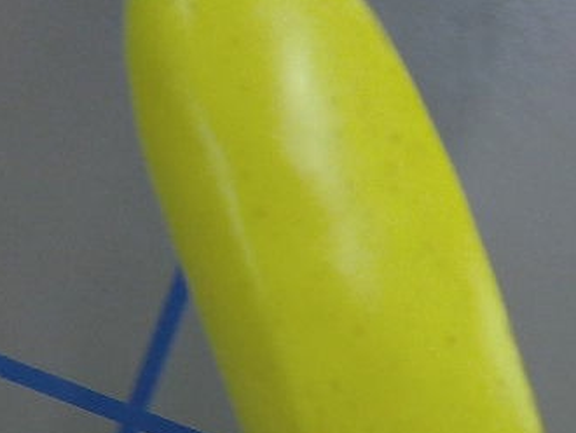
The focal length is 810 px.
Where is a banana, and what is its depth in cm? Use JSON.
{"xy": [320, 222], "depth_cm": 10.1}
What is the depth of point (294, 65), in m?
0.10
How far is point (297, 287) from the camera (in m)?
0.10
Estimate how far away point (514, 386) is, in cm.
11.1
